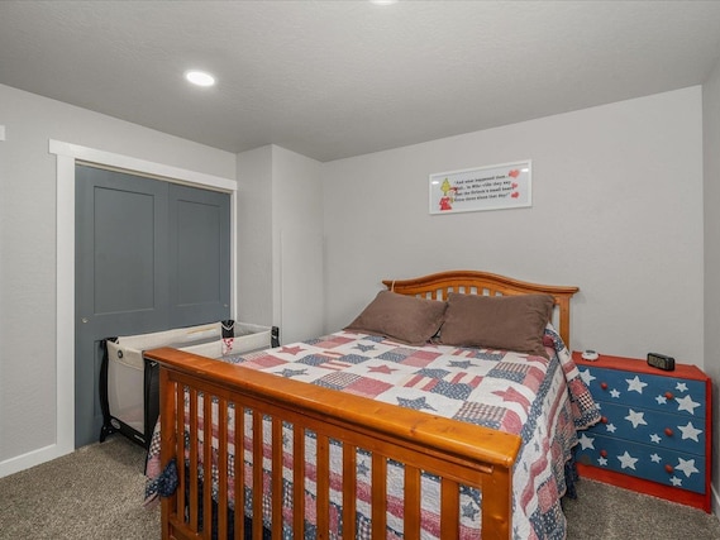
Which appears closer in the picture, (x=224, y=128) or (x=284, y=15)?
(x=284, y=15)

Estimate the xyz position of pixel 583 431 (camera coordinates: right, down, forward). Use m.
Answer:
(1.32, 0.96, 2.17)

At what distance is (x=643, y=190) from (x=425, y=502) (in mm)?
2358

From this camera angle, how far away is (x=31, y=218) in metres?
2.29

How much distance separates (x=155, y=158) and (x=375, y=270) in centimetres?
201

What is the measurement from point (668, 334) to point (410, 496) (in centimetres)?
218

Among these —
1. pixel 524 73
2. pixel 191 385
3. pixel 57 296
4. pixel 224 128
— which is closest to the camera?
pixel 191 385

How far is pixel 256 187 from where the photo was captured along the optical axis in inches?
131

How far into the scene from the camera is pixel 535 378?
173 cm

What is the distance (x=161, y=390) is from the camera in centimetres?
162

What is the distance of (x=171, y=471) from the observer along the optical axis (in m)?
1.56

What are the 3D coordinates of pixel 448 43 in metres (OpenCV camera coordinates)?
(0.42, -1.08, 1.75)

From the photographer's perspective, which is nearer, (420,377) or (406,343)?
(420,377)

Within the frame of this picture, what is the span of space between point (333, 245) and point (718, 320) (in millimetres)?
2822

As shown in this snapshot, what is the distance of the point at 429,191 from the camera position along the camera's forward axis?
3.12m

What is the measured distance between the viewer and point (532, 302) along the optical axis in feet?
7.69

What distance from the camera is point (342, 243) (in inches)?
143

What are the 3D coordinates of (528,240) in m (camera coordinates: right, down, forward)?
(1.23, -0.21, 2.69)

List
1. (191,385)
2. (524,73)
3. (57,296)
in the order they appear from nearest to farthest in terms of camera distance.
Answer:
(191,385)
(524,73)
(57,296)

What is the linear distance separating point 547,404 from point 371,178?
2.43 meters

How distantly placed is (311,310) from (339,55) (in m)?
2.29

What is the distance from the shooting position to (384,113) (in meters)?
2.56

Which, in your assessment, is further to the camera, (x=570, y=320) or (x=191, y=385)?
(x=570, y=320)
